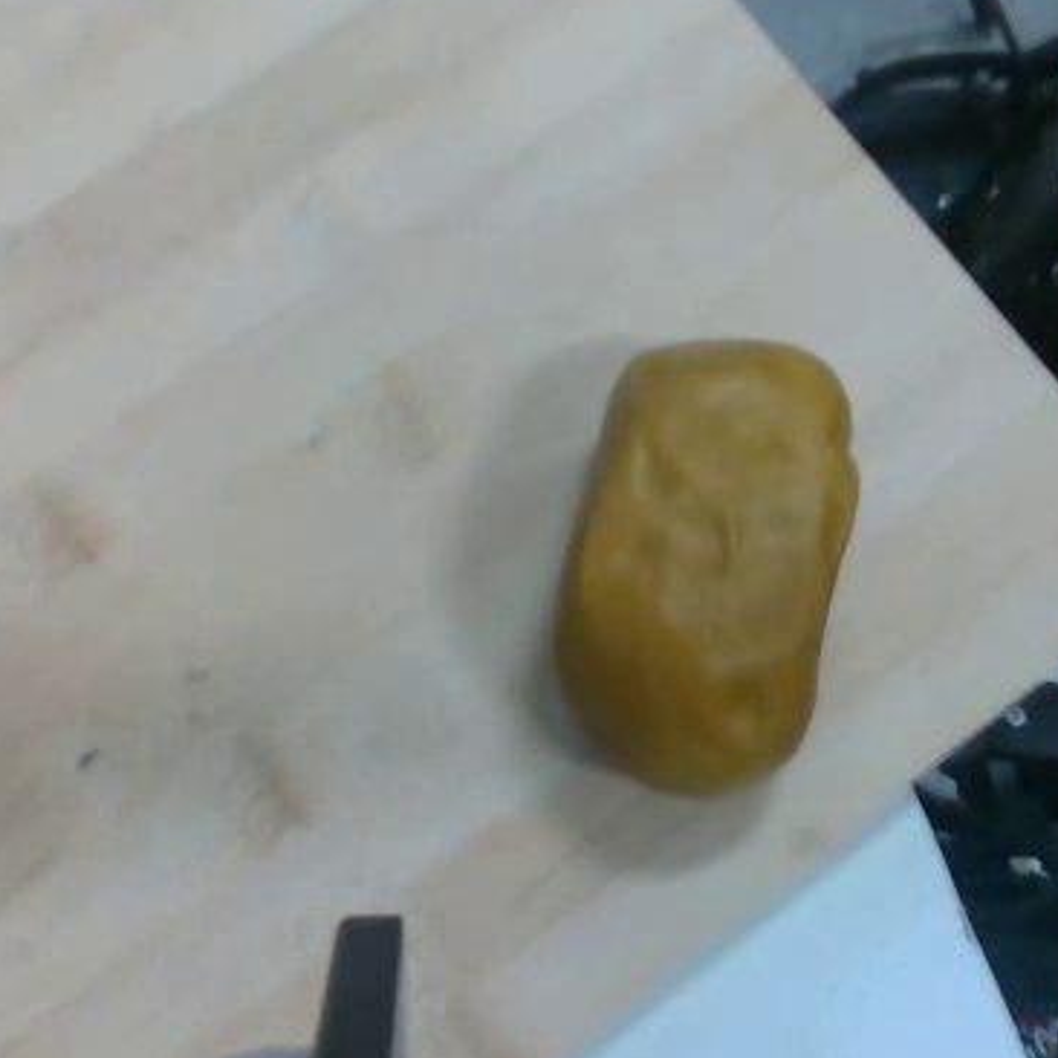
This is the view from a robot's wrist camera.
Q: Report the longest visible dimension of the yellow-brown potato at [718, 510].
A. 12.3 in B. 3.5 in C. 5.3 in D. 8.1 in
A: B
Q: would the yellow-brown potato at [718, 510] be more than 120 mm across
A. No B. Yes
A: A
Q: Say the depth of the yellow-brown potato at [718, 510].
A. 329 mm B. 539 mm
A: A
